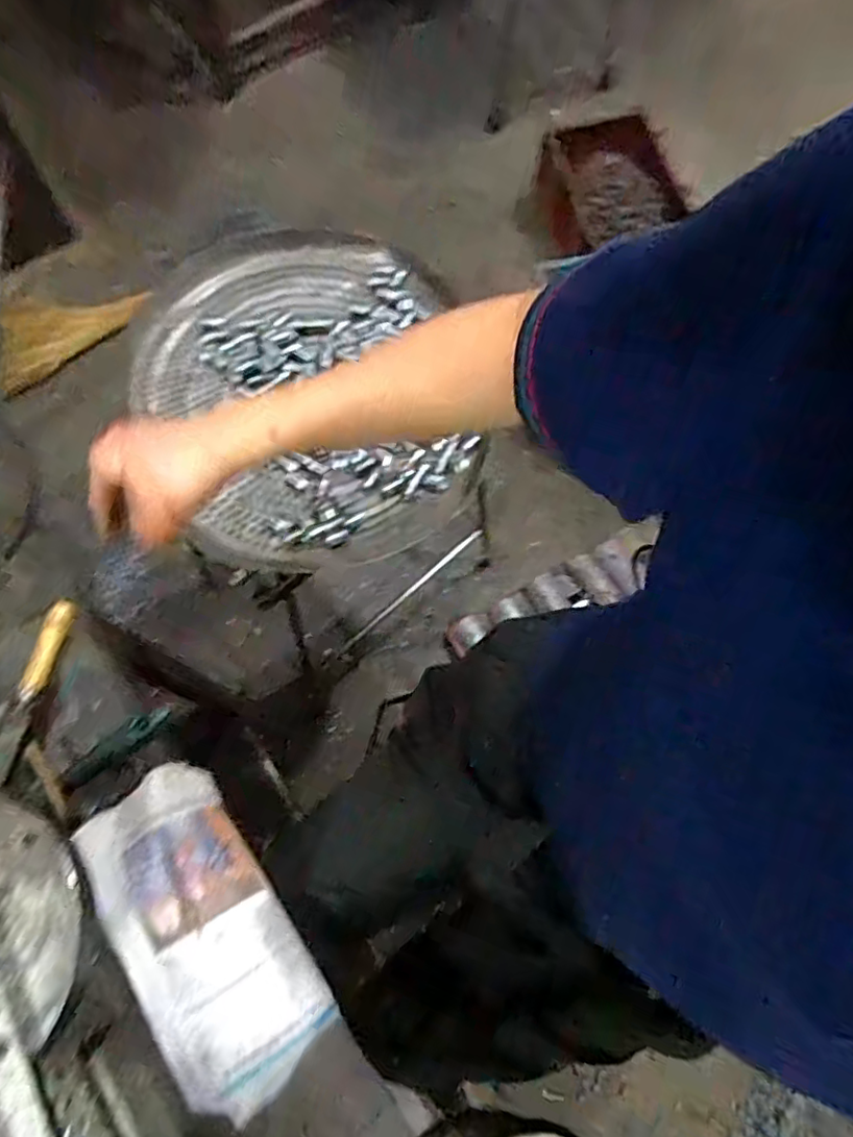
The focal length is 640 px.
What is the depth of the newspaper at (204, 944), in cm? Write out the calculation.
Edge pixels: (129, 792), (279, 1091)
Real size ≈ 26.2 cm
Size in the image = √((279 − 129)² + (1091 − 792)²) = 335 px
Depth = focal length × real size ÷ size in the image = 640 × 26.2 ÷ 335 = 50.1 cm
